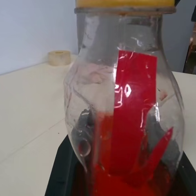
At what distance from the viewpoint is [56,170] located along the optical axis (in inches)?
2.36

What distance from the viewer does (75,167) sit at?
0.198 ft

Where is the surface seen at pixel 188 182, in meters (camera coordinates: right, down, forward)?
(0.034, 0.032, 0.059)

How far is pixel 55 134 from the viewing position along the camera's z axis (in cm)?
30.4

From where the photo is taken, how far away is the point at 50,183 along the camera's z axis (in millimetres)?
57

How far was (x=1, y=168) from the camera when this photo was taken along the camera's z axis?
0.24 metres

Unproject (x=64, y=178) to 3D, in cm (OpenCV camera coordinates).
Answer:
(-1.2, 2.9, 5.7)

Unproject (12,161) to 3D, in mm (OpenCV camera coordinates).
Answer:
(-134, 100, 251)

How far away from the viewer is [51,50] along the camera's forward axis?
2.456 ft

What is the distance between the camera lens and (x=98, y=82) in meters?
0.06

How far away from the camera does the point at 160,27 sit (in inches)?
2.56

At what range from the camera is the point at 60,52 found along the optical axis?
0.69 metres
